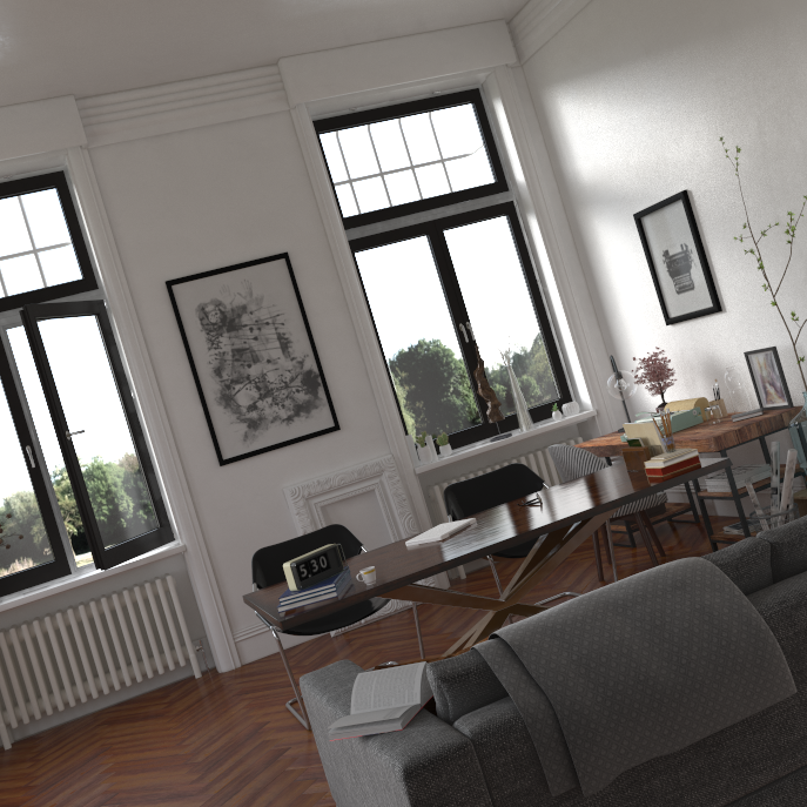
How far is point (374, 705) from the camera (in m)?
2.858
